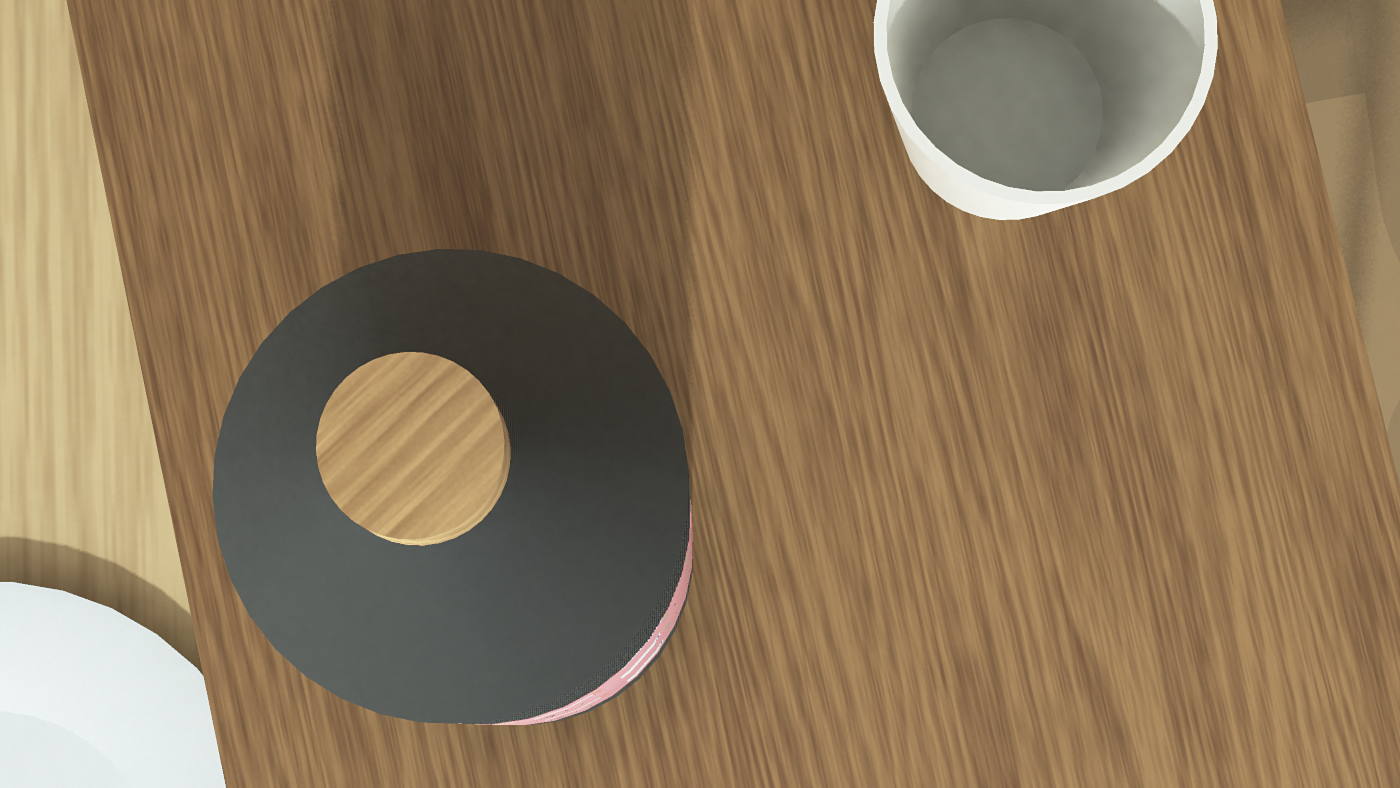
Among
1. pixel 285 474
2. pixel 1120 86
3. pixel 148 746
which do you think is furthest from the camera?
pixel 148 746

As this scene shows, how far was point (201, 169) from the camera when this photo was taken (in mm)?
809

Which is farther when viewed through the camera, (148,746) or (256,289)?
(148,746)

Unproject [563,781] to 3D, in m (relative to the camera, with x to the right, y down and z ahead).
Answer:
(-0.035, 0.100, 0.791)

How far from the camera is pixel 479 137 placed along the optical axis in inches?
31.87

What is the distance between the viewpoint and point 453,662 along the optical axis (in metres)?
0.543

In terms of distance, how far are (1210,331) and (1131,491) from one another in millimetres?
47

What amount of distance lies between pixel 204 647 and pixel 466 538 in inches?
11.97

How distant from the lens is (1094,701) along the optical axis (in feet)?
2.603

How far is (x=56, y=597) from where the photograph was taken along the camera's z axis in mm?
1027

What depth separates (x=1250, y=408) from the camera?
0.802m

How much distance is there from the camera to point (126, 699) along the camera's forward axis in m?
1.028

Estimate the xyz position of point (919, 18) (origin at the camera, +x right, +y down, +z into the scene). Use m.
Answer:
(0.055, -0.094, 0.769)

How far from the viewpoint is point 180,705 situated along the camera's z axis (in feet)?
3.364

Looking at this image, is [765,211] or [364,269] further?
[765,211]

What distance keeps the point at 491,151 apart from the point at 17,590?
1.010ft

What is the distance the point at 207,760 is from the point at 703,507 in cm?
29.4
